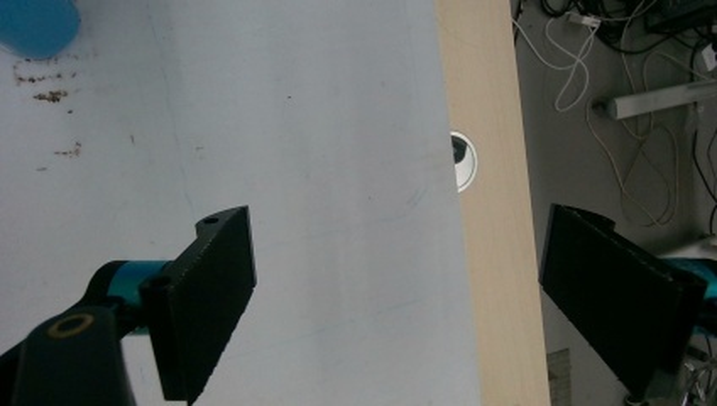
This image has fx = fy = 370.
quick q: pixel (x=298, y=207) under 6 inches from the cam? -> no
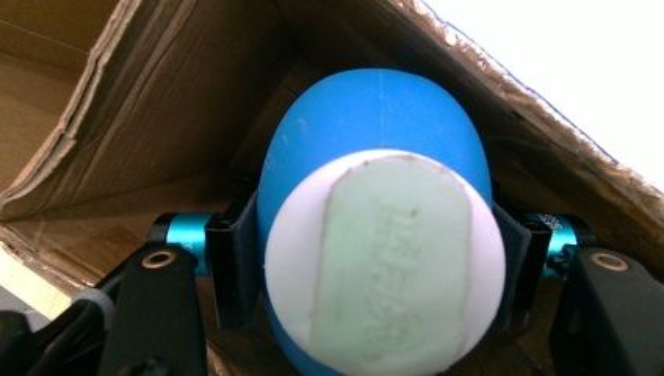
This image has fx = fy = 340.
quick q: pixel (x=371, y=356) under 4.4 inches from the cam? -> yes
